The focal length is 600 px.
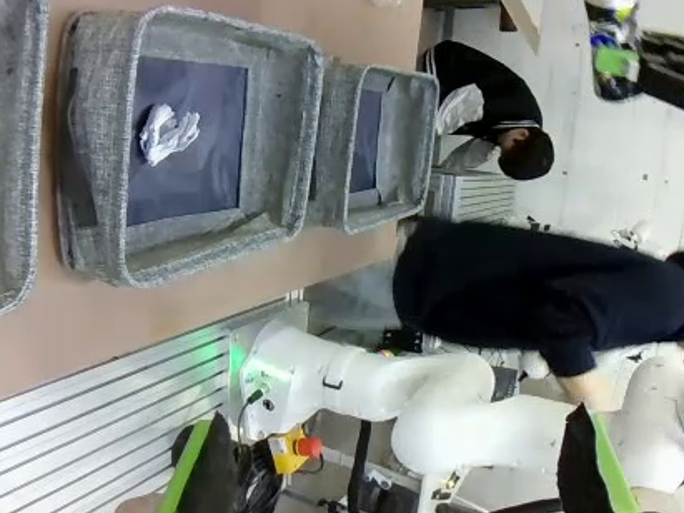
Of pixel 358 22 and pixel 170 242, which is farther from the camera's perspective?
pixel 358 22

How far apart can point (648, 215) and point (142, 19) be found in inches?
133.92

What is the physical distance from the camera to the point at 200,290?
0.658 meters

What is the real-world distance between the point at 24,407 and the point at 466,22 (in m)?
3.466

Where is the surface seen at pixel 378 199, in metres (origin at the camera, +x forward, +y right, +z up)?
(1.005, 0.061, 0.096)

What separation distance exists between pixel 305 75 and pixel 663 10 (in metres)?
3.252

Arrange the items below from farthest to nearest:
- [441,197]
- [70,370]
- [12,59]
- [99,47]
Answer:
1. [441,197]
2. [70,370]
3. [99,47]
4. [12,59]

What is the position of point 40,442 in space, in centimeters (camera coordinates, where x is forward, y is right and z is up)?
(64.4, -36.7, -22.2)

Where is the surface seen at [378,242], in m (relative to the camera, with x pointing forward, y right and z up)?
(1.065, 0.065, 0.025)

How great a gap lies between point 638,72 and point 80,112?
45.8cm

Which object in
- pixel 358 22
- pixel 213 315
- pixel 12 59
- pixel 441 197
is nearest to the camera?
pixel 12 59

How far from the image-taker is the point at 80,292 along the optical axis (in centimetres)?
50.7

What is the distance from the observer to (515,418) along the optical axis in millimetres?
813

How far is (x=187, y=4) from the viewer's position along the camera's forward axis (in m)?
0.548

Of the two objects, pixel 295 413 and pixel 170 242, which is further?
pixel 295 413

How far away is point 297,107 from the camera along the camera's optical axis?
660 mm

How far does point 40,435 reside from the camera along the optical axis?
2.118 feet

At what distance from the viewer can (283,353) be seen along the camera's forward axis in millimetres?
996

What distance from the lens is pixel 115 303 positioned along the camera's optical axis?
54.9cm

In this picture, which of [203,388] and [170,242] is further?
[203,388]

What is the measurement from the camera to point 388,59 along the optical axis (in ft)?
3.155

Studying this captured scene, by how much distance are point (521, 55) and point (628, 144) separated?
82.0cm

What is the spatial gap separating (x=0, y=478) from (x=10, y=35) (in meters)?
0.505
